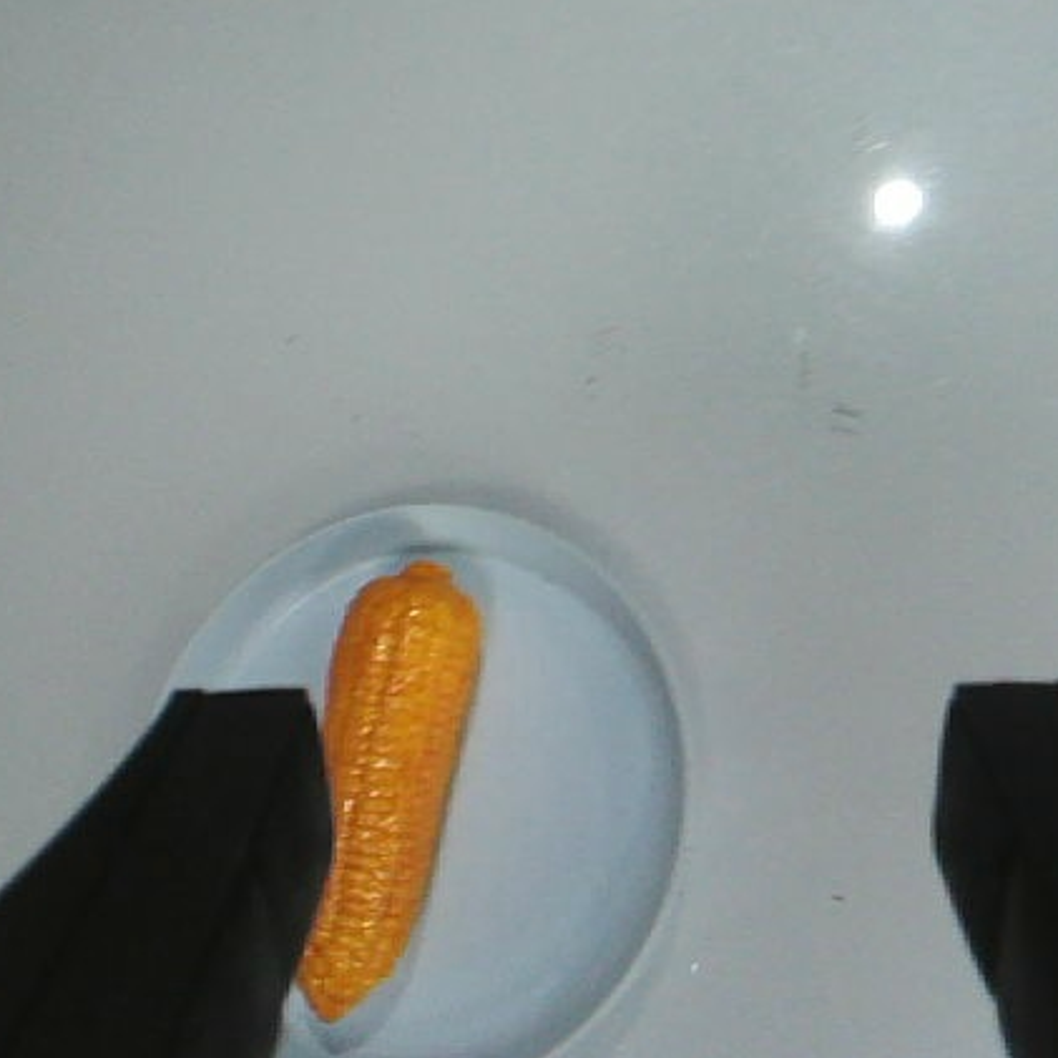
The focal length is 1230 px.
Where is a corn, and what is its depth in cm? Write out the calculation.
Position in the image: (405, 657)
Endpoints: (326, 1019), (428, 561)
Size in pixels = √((428 - 326)² + (1019 - 561)²) = 469 px
Real size ≈ 13.9 cm
Distance = focal length · real size / size in pixels = 1230 · 13.9 / 469 = 36.5 cm
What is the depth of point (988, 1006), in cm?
37.0
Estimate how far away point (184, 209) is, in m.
0.485
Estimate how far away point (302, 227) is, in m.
0.476
